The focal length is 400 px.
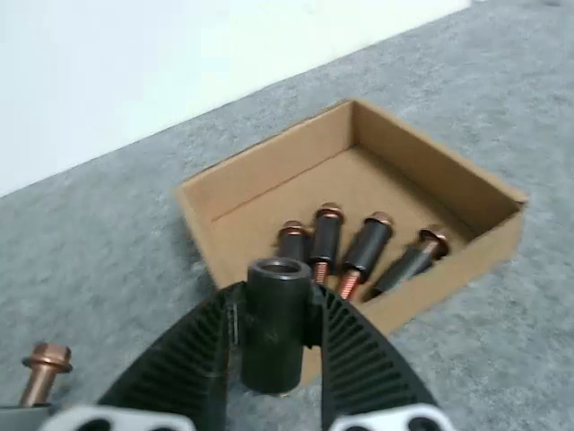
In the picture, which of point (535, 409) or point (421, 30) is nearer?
point (535, 409)

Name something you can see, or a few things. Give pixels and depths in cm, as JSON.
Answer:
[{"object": "black sleeve", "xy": [274, 332], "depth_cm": 11.8}]

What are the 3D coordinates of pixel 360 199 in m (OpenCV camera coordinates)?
(0.044, -0.011, 0.280)

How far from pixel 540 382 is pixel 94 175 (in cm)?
39.8

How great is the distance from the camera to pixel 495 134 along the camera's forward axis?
299mm

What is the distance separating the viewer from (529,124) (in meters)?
0.30

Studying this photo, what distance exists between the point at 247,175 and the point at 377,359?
0.22m

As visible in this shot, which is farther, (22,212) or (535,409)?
(22,212)

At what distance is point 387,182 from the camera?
0.28 metres

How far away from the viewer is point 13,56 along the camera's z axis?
1.175ft

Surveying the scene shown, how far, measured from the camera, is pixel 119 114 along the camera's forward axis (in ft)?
1.37

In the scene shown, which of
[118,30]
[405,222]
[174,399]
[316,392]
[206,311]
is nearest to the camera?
[174,399]

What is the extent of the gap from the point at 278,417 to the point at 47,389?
10.1cm

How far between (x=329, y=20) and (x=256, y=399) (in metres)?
0.39

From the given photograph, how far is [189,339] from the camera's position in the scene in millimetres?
96

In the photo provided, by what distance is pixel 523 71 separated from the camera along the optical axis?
0.35 m

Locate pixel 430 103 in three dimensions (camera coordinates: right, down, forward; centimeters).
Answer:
(11.5, -9.7, 35.0)

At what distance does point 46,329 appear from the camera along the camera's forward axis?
0.27 m
